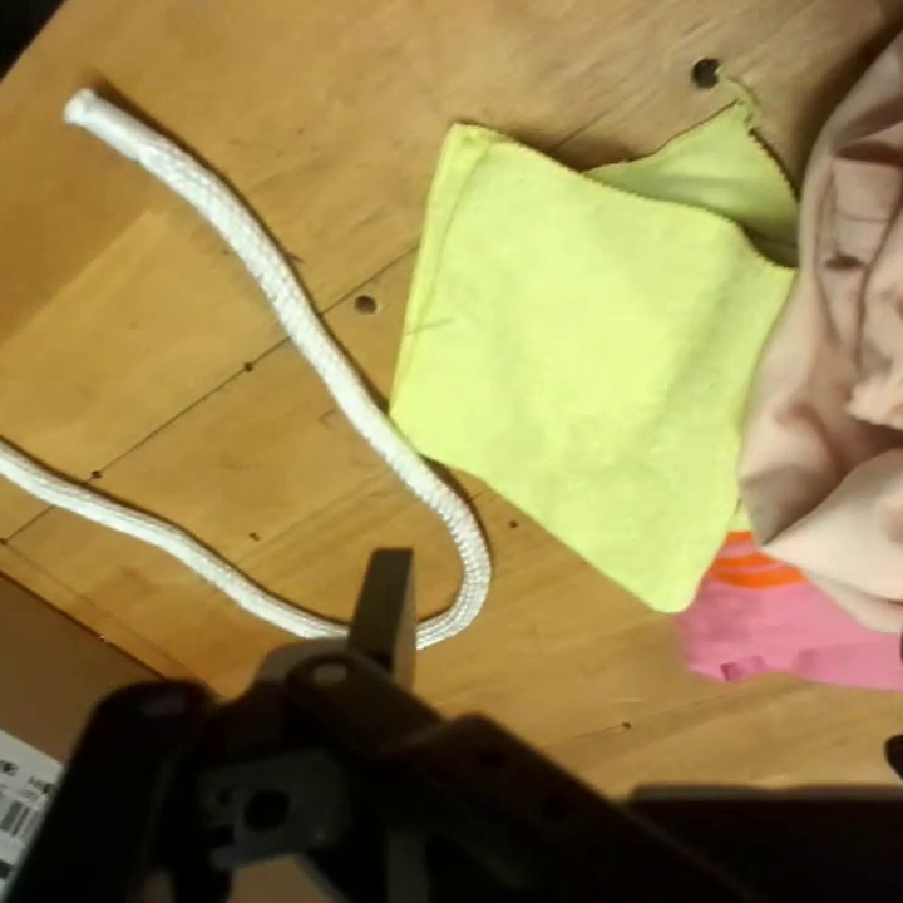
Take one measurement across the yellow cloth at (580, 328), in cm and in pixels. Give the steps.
True span ≈ 13.8 cm
Endpoints: (412, 287), (752, 370)
Apparent span = √((752 - 412)² + (370 - 287)²) = 350 px
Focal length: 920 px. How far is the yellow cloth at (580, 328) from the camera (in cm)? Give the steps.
Depth = focal length × true span / apparent span = 920 × 13.8 / 350 = 36.3 cm
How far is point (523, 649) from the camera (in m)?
0.517
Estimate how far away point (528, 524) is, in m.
0.451
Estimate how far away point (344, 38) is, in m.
0.315
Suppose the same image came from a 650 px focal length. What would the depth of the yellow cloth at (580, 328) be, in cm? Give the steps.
Depth = focal length × true span / apparent span = 650 × 13.8 / 350 = 25.6 cm
